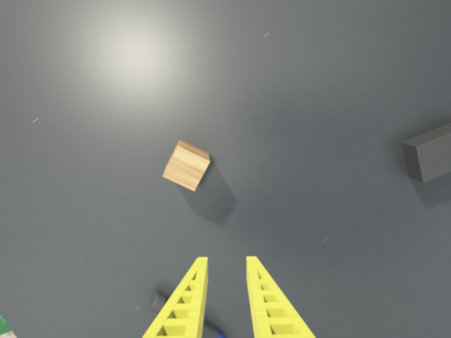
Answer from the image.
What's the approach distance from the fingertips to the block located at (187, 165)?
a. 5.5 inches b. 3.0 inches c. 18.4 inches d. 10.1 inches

a

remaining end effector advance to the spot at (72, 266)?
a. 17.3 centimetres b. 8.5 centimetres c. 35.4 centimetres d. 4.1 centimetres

a

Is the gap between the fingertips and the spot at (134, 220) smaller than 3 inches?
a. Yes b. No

b

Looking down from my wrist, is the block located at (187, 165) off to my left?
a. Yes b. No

a

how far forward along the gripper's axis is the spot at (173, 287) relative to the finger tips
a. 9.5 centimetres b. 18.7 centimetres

b

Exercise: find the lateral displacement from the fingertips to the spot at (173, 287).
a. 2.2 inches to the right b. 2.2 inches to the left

b

